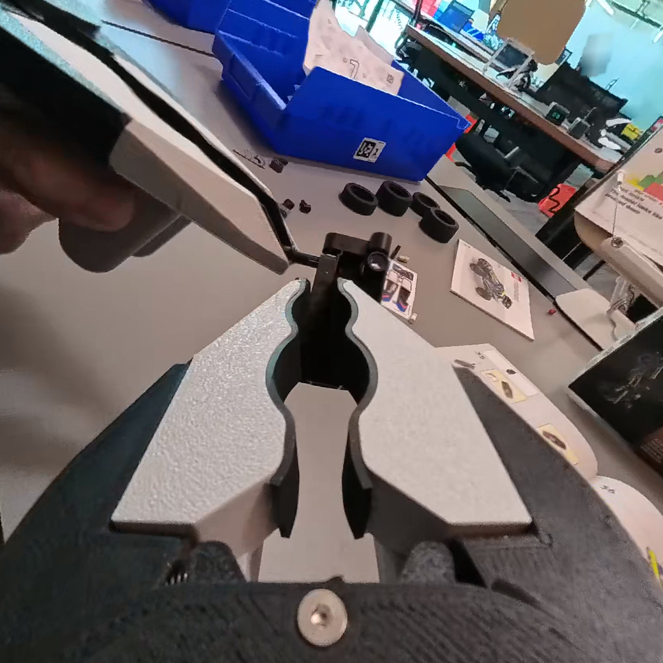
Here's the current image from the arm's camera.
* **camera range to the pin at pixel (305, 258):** 0.154 m
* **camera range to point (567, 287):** 0.620 m
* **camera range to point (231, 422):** 0.080 m
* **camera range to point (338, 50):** 0.598 m
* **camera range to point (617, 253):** 0.460 m
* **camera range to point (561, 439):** 0.329 m
